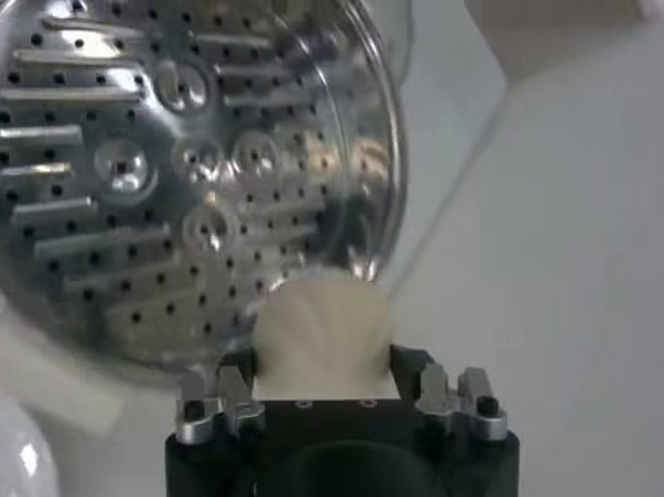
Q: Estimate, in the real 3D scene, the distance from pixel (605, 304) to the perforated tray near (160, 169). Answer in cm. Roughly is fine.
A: 42 centimeters
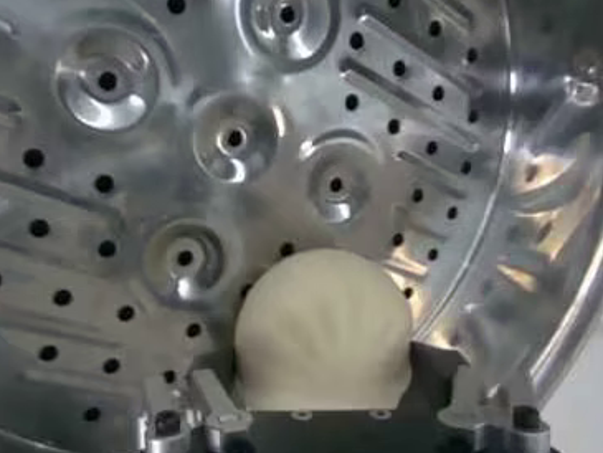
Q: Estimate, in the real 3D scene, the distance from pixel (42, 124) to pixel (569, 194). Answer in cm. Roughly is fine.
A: 21 centimeters
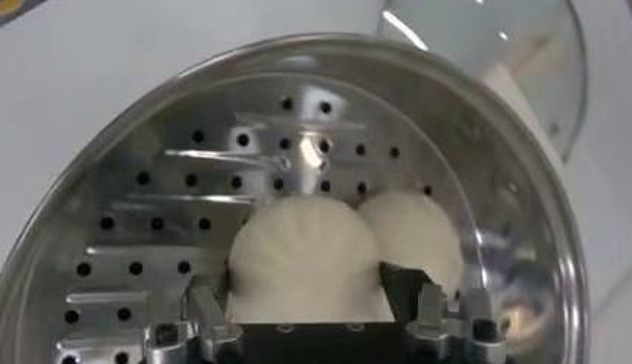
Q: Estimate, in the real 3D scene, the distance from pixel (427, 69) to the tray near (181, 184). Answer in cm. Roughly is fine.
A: 13 centimeters
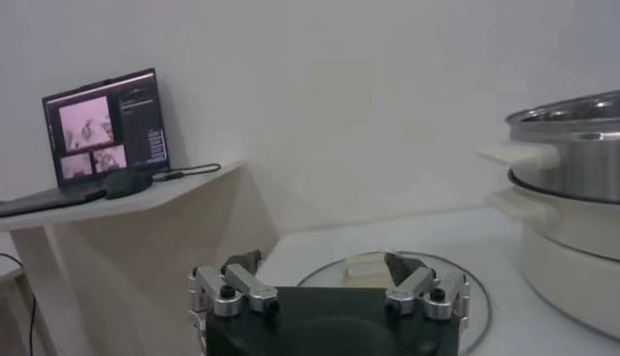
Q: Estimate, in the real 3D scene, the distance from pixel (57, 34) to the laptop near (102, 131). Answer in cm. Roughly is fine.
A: 30 centimeters
